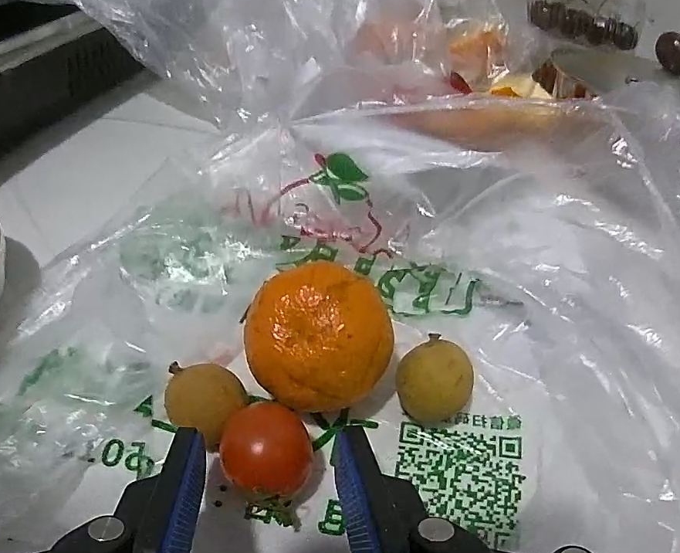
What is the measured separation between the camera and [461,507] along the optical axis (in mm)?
124

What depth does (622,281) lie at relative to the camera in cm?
14.3

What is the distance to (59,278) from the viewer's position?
0.582ft

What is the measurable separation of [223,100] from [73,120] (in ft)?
0.512

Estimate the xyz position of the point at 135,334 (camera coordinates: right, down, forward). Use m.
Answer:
(-0.076, 0.021, 0.165)

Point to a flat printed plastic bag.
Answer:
(464, 335)

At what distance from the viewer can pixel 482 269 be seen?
176mm

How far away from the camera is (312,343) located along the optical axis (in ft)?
0.415

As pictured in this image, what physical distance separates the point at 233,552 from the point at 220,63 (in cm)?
28.8

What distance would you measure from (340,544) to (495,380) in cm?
7.8

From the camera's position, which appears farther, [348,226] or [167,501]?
[348,226]

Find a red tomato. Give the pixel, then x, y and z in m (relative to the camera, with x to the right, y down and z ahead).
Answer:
(265,448), at (-0.018, 0.043, 0.112)

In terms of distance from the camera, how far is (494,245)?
0.175m

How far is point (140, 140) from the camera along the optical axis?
305 mm

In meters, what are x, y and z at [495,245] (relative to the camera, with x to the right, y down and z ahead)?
(0.060, -0.012, 0.175)

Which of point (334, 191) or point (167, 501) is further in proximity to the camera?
point (334, 191)

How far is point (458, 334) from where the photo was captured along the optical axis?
0.572 feet

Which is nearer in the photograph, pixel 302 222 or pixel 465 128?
pixel 465 128

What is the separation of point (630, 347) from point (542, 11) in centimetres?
36.2
